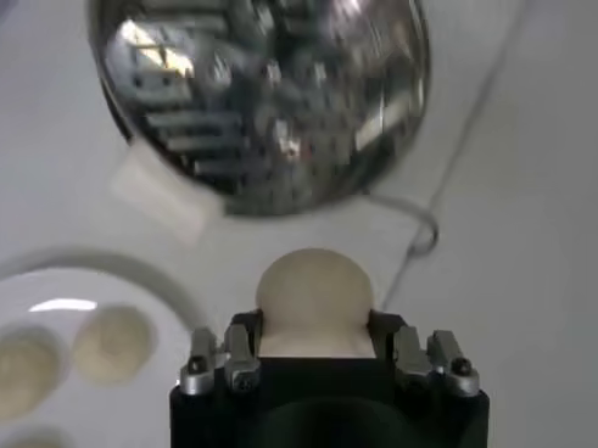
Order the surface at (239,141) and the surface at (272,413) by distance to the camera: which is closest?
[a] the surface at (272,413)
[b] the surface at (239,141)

a

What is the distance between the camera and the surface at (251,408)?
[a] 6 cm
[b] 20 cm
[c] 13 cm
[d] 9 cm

c

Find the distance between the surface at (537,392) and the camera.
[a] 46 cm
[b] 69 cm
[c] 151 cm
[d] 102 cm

b

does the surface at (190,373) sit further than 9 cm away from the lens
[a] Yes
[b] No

a

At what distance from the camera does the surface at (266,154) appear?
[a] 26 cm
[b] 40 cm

b

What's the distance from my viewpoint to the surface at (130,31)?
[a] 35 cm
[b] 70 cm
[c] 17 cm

a

